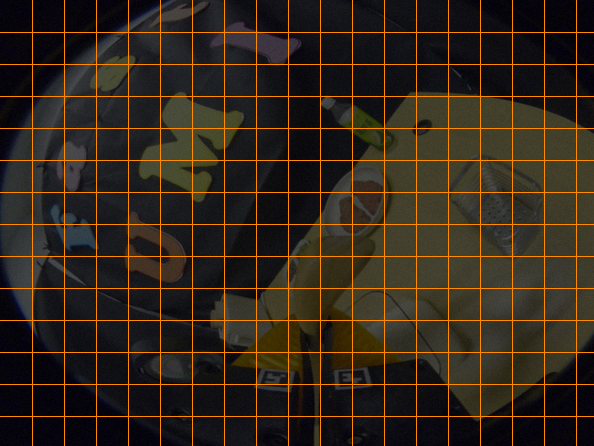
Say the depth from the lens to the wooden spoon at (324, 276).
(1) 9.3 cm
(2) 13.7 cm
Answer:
1
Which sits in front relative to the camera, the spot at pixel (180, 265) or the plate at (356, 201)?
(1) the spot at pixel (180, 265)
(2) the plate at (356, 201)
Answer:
2
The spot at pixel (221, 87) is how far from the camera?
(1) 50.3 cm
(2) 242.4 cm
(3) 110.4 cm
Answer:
1
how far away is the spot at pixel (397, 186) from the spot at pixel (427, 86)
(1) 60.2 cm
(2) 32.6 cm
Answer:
1
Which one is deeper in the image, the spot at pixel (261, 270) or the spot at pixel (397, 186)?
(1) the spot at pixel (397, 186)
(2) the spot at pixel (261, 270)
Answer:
2
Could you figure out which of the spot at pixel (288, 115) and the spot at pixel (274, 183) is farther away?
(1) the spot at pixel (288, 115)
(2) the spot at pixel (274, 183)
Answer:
2
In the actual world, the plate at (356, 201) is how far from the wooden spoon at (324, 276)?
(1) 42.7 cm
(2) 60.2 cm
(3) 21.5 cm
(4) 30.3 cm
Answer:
1
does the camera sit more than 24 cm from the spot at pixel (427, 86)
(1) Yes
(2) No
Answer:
1
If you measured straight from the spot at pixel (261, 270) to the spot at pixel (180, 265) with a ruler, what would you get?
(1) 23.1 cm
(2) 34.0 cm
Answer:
2
